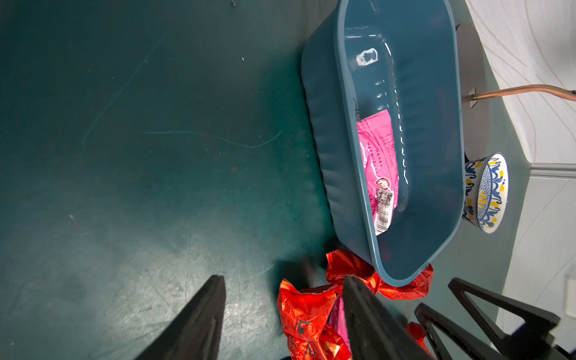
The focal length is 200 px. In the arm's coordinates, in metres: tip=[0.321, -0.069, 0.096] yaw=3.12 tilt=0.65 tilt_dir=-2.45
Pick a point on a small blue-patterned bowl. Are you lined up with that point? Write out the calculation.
Small blue-patterned bowl: pixel (489, 200)
Spot straight below the gripper: (234, 234)
Gap right in the image: about 0.433 m
Gap up in the image: about -0.007 m (measured in the arm's xy plane; from this camera angle, the point appears above the landing spot)
Image right, in the arm's axes = (cos(yaw), sin(yaw)) = (cos(3.12), sin(3.12)) = (-1.000, 0.022)
Image up, in the arm's axes = (-sin(yaw), cos(yaw)) = (-0.022, -1.000)
Move = gap right * image right + gap up * image up = 0.433 * (-1.000, 0.022) + (-0.007) * (-0.022, -1.000) = (-0.433, 0.017) m
New position = tip + move = (0.321, -0.069) + (-0.433, 0.017) = (-0.112, -0.052) m
Length of the move = sqrt((-0.433)^2 + 0.017^2) = 0.433 m
Lined up (within 0.02 m)? 0.433 >= 0.02, so no
